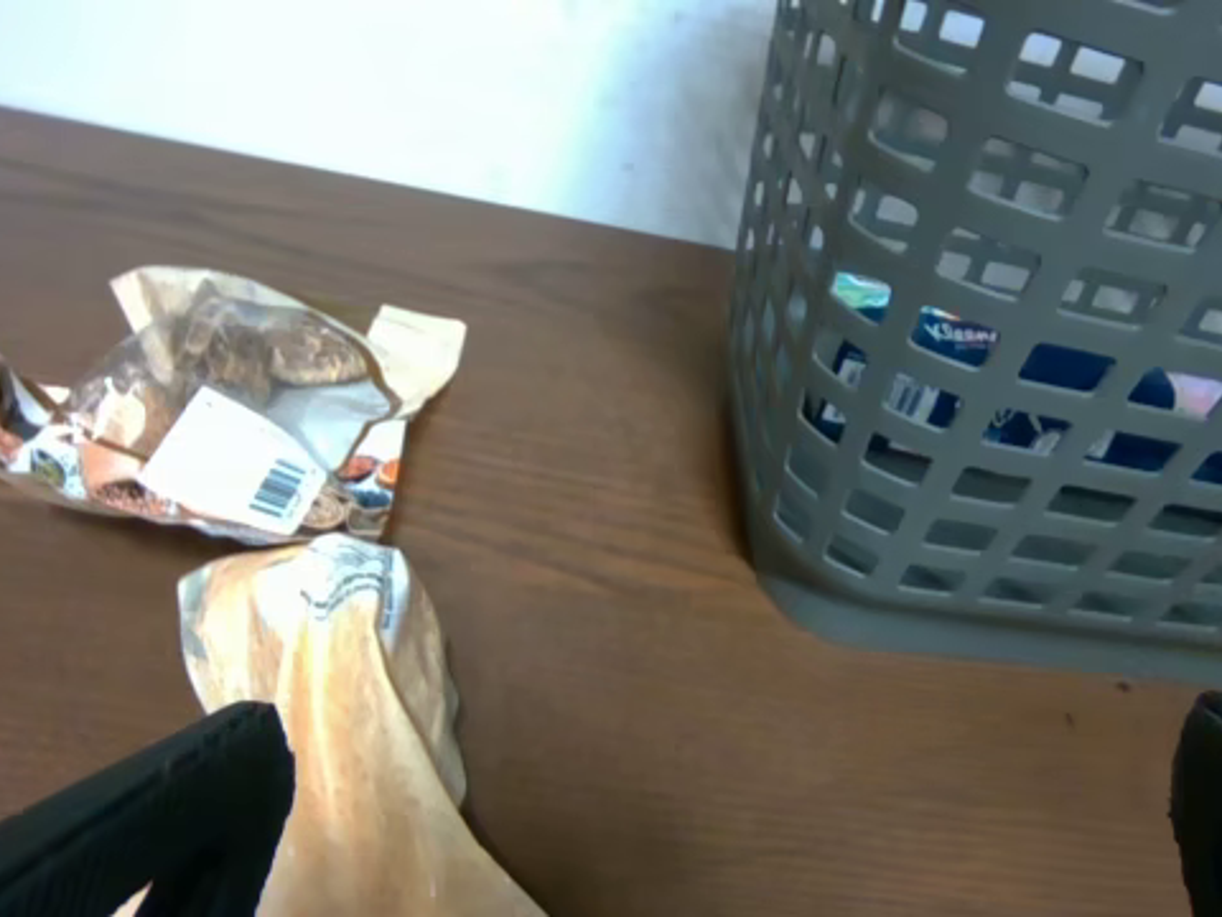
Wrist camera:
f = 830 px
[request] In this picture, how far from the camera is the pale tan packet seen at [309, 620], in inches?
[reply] Approximately 8.5 inches.
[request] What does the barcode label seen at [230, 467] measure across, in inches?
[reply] Around 1.9 inches across.
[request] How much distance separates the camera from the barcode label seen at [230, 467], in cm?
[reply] 27.1 centimeters from the camera.
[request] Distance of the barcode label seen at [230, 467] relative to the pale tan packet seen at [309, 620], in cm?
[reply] It comes to 8.5 centimeters.
